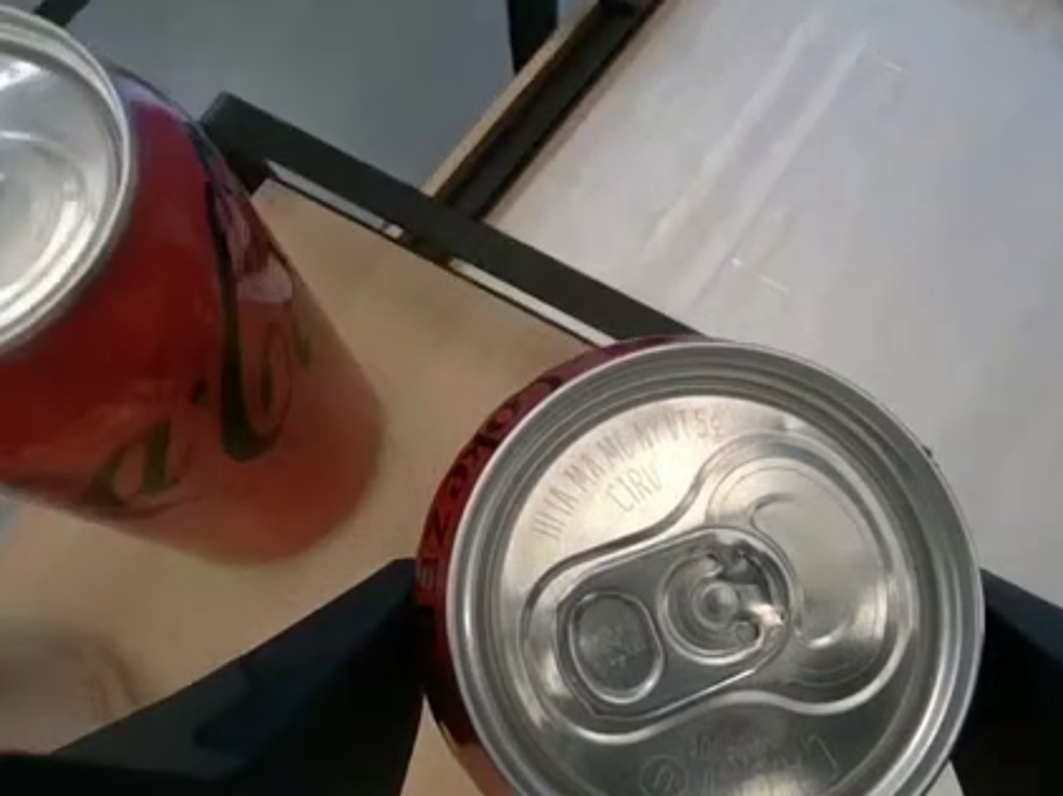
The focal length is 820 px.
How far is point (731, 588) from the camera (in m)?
0.084
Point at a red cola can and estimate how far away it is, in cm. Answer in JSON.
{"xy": [36, 313], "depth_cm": 9.5}
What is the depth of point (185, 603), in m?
0.203
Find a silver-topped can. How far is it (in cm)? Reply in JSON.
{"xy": [696, 590], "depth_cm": 8.4}
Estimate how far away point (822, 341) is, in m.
0.382
